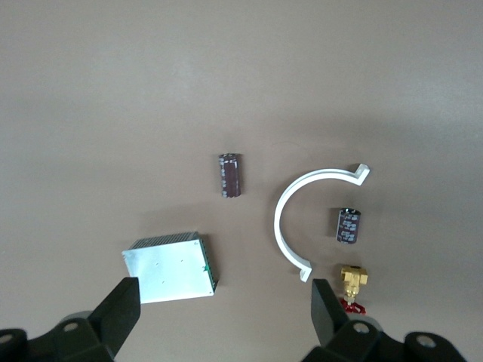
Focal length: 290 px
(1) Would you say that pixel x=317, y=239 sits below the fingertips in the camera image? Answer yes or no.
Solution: No.
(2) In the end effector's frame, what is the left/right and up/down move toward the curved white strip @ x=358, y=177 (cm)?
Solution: 16.9 centimetres right and 5.0 centimetres up.
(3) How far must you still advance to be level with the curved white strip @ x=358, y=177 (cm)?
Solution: About 24.9 centimetres, forward only.
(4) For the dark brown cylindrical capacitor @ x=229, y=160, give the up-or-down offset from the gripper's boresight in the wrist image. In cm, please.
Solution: Moving 7.4 centimetres up aligns it.
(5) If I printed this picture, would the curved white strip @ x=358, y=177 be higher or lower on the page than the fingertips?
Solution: The curved white strip @ x=358, y=177 is higher in the picture.
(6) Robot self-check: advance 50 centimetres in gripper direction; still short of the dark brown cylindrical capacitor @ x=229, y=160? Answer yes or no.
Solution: No
